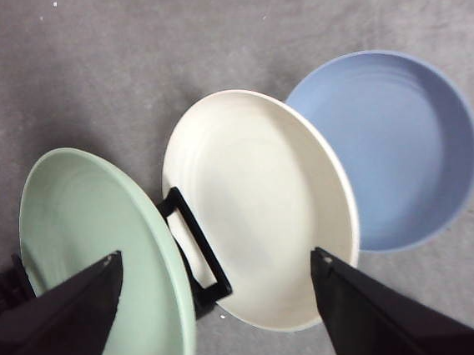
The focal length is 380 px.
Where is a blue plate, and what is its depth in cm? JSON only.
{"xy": [397, 122], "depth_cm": 37.2}
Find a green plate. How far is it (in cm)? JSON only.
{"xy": [83, 210], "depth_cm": 28.8}
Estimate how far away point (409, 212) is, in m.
0.37
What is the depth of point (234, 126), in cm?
32.8
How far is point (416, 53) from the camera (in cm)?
61.9
